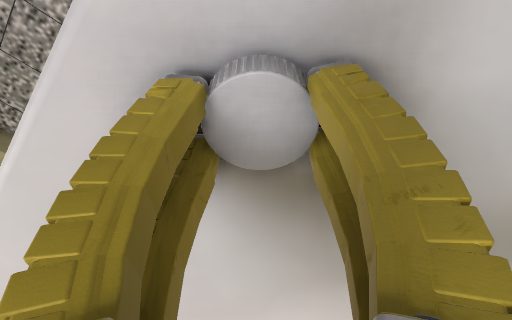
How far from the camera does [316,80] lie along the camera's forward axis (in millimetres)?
125

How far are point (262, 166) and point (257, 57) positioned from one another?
0.05m

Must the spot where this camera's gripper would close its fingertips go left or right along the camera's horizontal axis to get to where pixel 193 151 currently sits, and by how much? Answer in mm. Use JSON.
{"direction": "left", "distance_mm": 29}

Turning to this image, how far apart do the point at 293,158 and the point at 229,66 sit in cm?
4.9

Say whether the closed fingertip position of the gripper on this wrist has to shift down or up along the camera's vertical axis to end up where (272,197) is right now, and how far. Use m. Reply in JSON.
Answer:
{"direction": "down", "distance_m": 0.039}

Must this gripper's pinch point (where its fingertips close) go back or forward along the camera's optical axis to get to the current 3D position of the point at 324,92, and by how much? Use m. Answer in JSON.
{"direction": "back", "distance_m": 0.028}

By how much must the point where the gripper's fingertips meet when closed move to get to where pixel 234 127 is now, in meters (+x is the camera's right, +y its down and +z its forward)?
(-0.011, 0.003, -0.005)

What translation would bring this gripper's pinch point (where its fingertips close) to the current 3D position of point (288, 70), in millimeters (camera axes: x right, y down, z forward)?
(11, -19, -13)

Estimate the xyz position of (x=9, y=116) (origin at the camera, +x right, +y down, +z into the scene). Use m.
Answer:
(-0.890, -0.157, 1.210)

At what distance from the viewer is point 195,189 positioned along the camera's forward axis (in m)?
0.13

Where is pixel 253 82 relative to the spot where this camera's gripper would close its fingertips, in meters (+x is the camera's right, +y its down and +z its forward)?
(-0.003, -0.013, -0.018)

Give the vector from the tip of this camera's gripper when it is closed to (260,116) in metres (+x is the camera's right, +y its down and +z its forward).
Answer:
(0.000, -0.001, -0.008)

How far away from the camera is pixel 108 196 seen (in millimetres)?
87

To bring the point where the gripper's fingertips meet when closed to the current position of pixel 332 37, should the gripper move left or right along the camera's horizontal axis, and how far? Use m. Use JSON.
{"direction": "right", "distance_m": 0.029}

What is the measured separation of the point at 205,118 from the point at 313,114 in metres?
0.04

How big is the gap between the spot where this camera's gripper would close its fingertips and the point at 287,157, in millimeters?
21

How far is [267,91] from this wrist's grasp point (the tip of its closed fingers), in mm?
19

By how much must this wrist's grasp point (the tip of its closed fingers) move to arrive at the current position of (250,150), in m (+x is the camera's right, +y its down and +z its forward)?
(-0.004, 0.013, 0.003)

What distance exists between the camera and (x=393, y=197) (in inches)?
3.06

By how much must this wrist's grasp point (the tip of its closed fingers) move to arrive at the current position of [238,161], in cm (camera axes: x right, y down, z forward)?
(-1.0, 1.8, 0.7)
